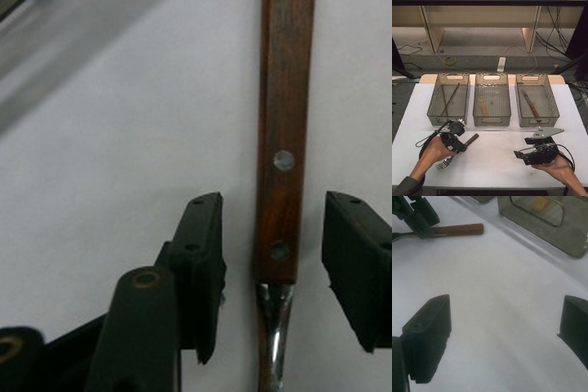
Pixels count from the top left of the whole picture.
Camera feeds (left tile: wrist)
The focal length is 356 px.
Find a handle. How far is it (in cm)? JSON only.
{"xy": [283, 123], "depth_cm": 10.5}
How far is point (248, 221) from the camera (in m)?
0.114
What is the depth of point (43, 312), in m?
0.110
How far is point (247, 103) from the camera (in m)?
0.114
